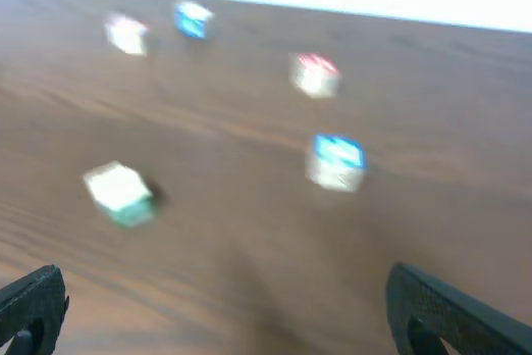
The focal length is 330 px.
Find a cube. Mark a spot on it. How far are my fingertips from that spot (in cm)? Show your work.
Where the fingertips would meet: pixel (219, 291), depth ≈ 9.5 cm
Cube: pixel (337, 166), depth ≈ 26.9 cm
Forward = object depth - fingertip depth = 26.9 - 9.5 = 17.4 cm
Right of the fingertips ≈ 9.6 cm
Down from the fingertips ≈ -3.7 cm
Distance = √(forward² + right² + down²) = √(17.4² + 9.6² + (-3.7)²) = 20.2 cm
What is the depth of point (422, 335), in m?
0.078
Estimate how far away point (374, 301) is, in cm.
22.2
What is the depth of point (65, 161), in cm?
30.8
